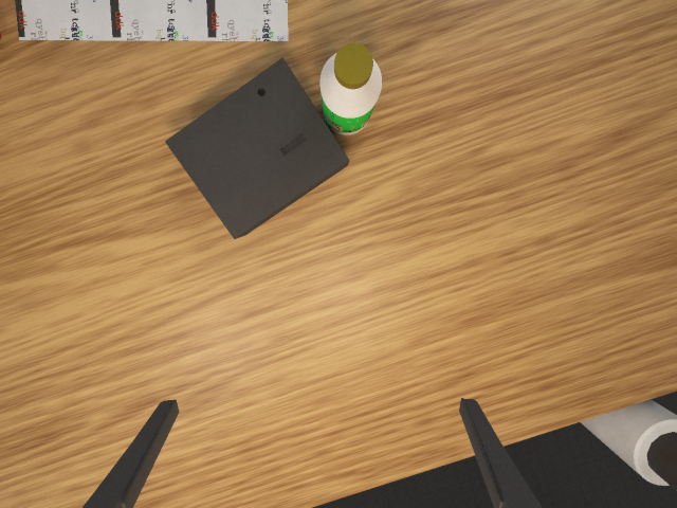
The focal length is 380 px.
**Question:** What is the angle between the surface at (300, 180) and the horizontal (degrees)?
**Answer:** 0°.

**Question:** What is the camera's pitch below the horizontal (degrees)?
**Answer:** 83°.

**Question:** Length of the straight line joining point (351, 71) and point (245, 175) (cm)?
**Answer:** 16 cm.

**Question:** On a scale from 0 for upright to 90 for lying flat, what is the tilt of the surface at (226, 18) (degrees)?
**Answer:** 90°.

